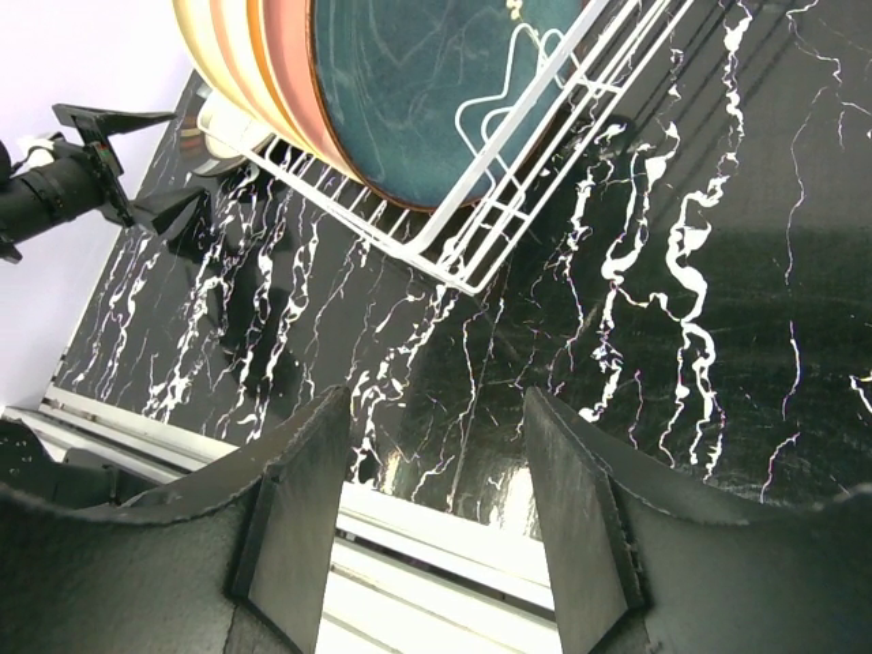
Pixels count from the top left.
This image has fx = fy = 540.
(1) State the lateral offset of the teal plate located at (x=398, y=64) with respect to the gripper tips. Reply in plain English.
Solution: Around 2.2 centimeters left.
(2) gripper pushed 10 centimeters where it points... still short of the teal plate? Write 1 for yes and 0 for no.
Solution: 1
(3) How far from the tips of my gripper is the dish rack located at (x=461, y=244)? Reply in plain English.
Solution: 27.8 centimeters, roughly.
